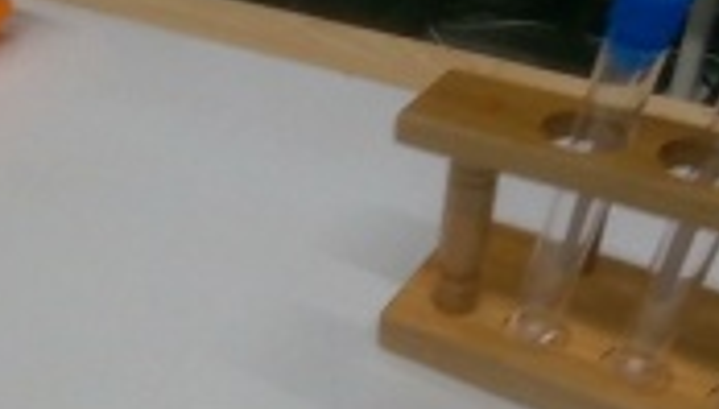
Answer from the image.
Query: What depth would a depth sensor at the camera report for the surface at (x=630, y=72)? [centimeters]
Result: 22.4 centimetres
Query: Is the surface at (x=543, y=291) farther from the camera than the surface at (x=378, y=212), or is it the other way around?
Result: the surface at (x=378, y=212)
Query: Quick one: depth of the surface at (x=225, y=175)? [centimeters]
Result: 37.8 centimetres
